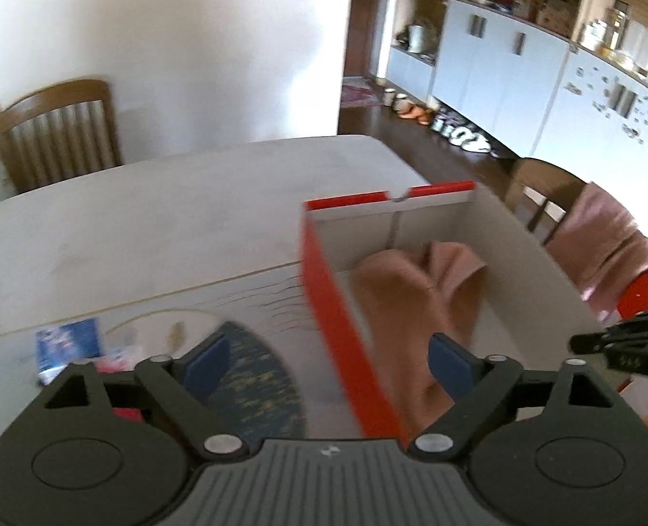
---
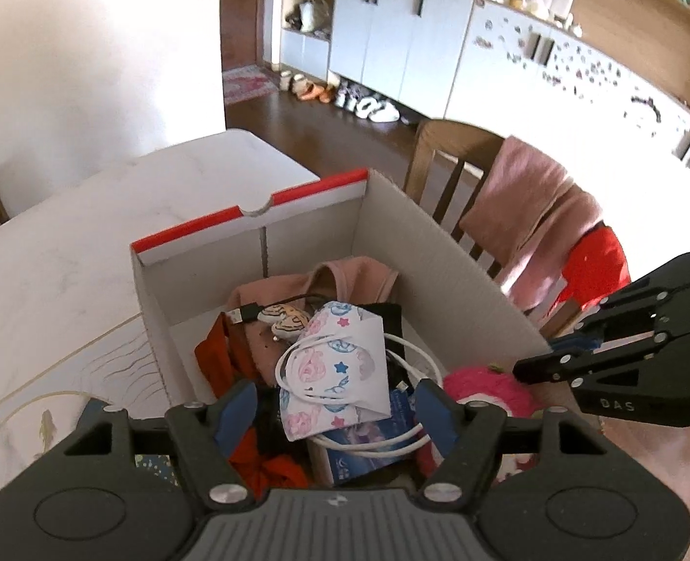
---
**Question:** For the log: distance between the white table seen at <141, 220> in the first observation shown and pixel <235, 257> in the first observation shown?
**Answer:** 160 millimeters

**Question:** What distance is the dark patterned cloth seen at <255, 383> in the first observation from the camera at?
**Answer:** 320 millimeters

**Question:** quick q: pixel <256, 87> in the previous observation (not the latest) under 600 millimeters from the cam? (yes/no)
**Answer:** no

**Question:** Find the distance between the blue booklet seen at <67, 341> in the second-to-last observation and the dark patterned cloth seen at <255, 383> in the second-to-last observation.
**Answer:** 195 millimeters

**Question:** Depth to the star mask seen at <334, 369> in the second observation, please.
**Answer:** 231 millimeters

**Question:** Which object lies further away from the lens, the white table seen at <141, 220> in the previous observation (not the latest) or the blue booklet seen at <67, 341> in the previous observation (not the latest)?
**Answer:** the white table

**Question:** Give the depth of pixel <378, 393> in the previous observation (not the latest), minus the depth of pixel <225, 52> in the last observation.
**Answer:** -2250 millimeters

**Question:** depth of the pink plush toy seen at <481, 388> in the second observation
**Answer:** 217 millimeters

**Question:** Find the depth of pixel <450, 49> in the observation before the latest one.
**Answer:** 2077 millimeters

